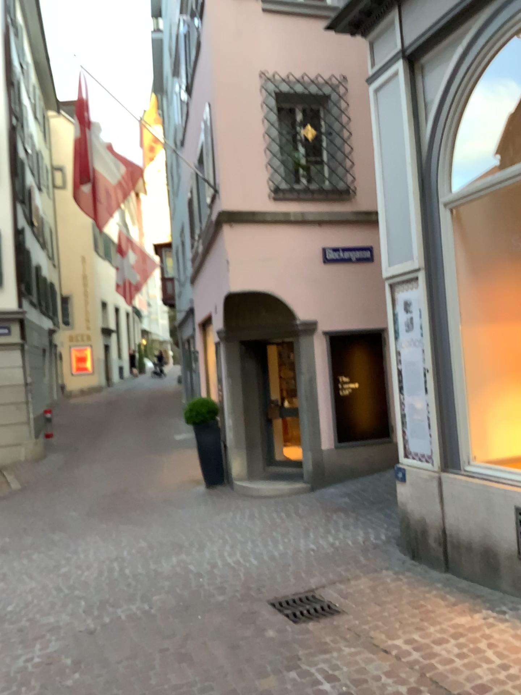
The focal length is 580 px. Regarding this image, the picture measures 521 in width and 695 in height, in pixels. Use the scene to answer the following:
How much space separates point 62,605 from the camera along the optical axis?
4.57 m

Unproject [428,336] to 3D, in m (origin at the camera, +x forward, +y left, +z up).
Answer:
(4.62, -1.35, 0.03)

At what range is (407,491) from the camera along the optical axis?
4.75m

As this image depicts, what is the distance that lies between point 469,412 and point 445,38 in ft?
9.32

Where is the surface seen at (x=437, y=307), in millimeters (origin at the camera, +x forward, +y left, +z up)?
(4570, -1394, 260)

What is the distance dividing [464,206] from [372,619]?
312 centimetres

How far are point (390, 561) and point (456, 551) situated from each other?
0.68 meters

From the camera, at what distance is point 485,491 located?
4.08m

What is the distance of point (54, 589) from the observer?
4.94 metres

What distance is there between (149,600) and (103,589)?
57cm

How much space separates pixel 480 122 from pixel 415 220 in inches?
34.0

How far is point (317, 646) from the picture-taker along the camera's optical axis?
3.45 metres

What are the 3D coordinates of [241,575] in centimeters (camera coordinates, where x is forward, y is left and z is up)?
(482, 15, -195)

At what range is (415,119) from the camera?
488 cm

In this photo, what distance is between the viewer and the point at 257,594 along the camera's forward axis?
4.39 metres

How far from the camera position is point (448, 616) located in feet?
12.2

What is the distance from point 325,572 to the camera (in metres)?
4.75
